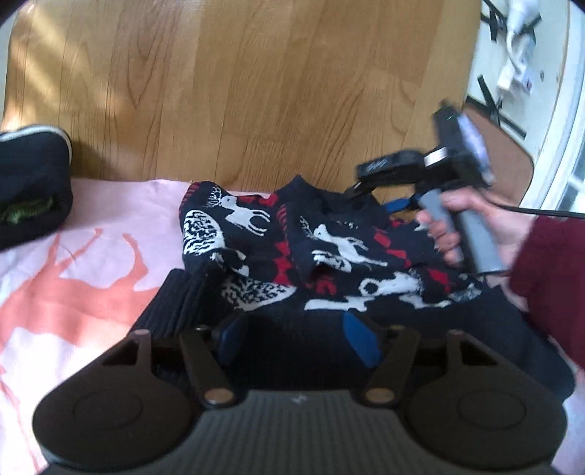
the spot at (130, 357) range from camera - 7.5 cm.
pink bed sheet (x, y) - (110, 212)
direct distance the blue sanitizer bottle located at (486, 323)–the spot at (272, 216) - Can't see any blue sanitizer bottle.
